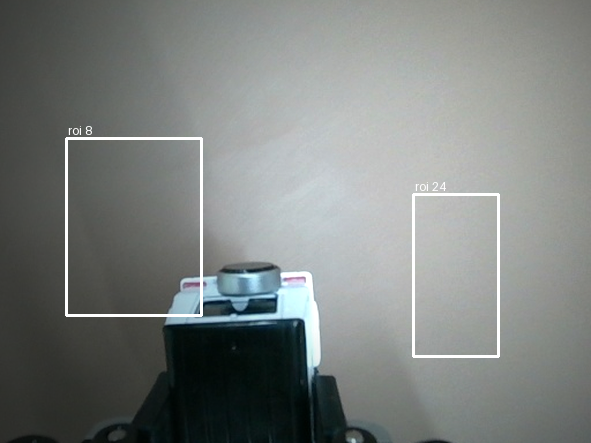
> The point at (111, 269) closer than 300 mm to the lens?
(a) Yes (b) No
(a)
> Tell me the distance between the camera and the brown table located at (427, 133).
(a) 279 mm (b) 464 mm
(a)
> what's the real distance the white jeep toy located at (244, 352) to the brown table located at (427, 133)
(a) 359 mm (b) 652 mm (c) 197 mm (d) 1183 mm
(c)
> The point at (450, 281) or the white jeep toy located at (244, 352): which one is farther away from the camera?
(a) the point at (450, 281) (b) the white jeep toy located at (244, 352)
(a)
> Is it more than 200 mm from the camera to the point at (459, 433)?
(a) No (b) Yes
(b)
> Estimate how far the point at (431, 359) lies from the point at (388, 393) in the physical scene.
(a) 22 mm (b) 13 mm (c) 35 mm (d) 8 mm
(c)
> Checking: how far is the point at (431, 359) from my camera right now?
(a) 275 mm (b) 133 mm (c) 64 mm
(a)
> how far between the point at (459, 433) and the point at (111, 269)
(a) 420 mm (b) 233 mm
(b)
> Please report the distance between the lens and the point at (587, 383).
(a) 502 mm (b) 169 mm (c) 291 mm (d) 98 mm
(c)
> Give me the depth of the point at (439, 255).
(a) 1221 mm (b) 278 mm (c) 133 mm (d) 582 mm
(b)
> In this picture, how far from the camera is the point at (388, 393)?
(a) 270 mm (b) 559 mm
(a)
